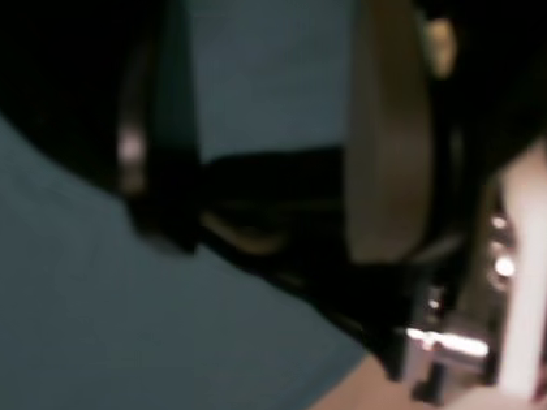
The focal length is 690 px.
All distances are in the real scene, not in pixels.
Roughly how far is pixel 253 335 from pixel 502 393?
24.6cm

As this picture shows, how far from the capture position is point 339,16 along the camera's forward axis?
31.0 centimetres

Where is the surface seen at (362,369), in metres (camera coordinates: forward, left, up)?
(0.530, -0.067, -0.123)

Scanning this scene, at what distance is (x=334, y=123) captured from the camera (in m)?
0.353

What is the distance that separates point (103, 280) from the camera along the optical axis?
0.345 metres

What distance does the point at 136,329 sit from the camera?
37.8cm

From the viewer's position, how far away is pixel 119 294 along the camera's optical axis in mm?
356

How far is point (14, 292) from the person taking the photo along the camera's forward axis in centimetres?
32.2

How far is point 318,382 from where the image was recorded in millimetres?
508

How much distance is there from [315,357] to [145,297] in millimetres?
164

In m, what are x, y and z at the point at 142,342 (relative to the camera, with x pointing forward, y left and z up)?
(0.388, 0.072, -0.076)

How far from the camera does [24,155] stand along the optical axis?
279mm

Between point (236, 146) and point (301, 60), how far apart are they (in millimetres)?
52

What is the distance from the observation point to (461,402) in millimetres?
200

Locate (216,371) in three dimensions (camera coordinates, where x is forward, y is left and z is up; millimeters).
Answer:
(440, 35, -104)
